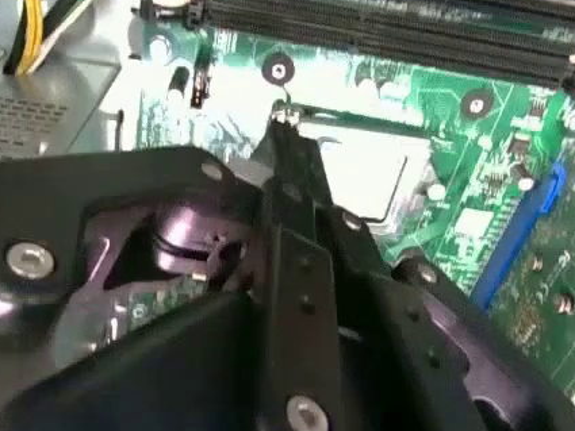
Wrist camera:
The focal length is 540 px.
Find the distance between the spot at [501, 218] and the spot at [272, 168]. Measure in cm. Answer in JSON.
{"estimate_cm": 14}
Find the distance between the spot at [223, 227] and the spot at [183, 219]. Measure in cm. Answer in JSON.
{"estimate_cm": 1}
Find the distance between the spot at [202, 24] and the spot at [94, 191]. Measure in cm. Answer in JSON.
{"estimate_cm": 11}
Range to the spot at [223, 227]? Measure in cm. Answer in JSON.
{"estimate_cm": 11}
